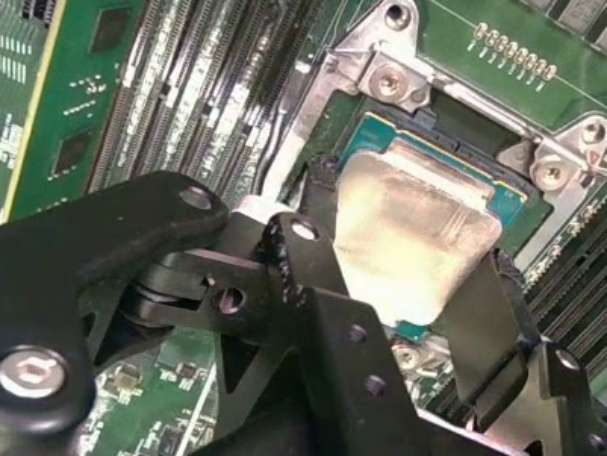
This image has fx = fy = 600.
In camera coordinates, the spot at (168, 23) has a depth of 14.0 cm.
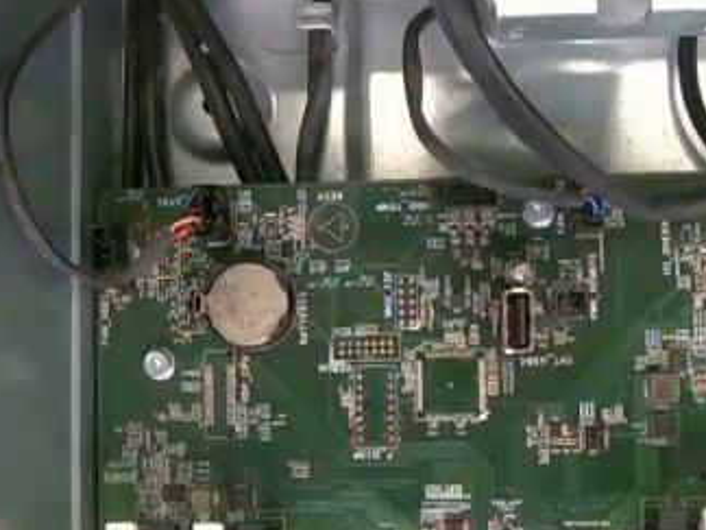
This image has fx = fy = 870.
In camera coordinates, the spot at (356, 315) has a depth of 21.3 cm.
